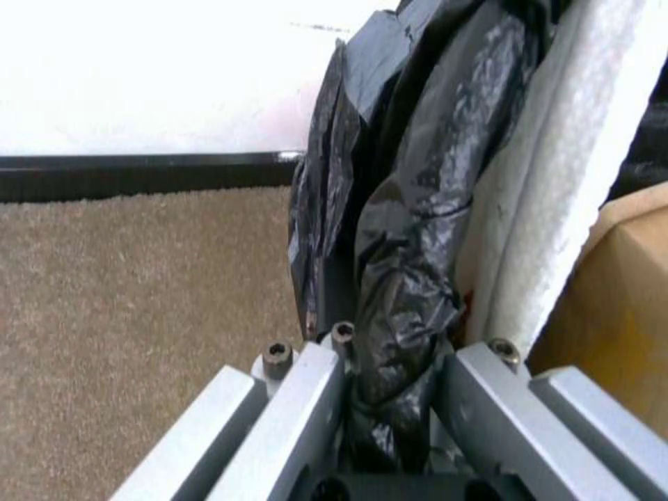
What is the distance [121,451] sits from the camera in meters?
0.328

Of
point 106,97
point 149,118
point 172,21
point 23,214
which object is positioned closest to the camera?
point 172,21

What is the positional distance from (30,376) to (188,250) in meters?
0.166

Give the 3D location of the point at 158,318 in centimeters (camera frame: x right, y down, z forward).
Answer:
(-18.8, 5.6, 36.8)

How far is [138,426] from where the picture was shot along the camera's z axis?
33.8 cm

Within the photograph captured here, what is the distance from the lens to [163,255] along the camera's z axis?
1.263 ft

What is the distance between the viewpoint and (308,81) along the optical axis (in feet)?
1.060

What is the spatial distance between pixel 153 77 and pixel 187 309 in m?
0.186

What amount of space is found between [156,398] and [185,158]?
193 mm

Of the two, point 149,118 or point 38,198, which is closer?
point 149,118

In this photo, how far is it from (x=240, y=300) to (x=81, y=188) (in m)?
0.188

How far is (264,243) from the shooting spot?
42.9cm

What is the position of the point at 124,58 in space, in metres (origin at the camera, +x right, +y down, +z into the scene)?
(-0.160, -0.111, 0.260)

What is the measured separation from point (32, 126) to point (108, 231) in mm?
102

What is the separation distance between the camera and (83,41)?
0.791 feet

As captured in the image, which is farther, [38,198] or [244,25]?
[38,198]

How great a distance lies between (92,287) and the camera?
1.159 ft

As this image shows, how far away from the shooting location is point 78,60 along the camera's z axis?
253 mm

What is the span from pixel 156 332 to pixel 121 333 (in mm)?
33

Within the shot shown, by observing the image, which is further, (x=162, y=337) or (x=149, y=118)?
(x=162, y=337)

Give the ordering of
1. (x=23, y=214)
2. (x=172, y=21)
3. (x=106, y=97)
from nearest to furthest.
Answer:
(x=172, y=21) < (x=106, y=97) < (x=23, y=214)

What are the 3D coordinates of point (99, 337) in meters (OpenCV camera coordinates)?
(-0.237, 0.067, 0.345)

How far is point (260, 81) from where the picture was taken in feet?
1.017
